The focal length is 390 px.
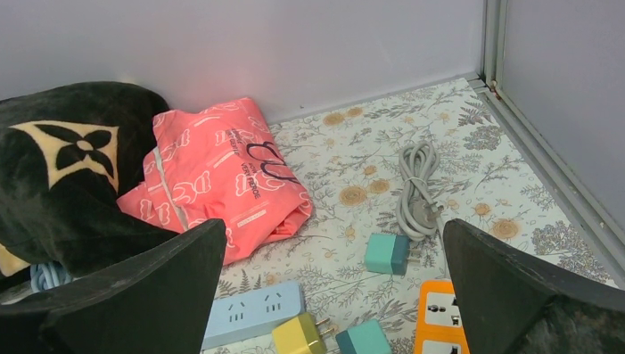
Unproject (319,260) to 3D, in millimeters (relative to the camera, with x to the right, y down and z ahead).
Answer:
(10, 105, 483)

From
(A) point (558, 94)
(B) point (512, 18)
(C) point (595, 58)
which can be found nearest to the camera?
(C) point (595, 58)

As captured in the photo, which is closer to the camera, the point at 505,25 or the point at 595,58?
the point at 595,58

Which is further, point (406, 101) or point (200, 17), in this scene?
point (406, 101)

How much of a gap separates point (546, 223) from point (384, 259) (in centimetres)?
19.9

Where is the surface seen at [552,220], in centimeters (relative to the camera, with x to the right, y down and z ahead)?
(28.4, 5.2, 43.7)

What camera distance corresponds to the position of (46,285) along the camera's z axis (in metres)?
0.55

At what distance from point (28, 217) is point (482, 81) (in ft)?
2.37

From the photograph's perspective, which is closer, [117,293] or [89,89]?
[117,293]

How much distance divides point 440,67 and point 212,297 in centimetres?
68.8

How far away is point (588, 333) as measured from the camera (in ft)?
0.20

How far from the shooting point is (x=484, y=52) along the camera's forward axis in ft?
2.26

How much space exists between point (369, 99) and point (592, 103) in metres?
0.38

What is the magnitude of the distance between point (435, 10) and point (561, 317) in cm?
67.5

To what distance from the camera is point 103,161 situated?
0.53 metres

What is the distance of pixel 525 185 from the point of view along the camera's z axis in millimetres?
482

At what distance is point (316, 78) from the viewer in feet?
2.34

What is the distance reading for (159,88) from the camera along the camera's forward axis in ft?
2.31

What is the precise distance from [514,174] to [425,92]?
0.25 metres

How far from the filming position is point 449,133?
1.946 ft

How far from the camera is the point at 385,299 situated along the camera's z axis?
16.62 inches

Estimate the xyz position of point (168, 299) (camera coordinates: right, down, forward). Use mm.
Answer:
(-37, 32, 103)

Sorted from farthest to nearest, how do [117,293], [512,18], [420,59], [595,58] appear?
[420,59] > [512,18] > [595,58] > [117,293]
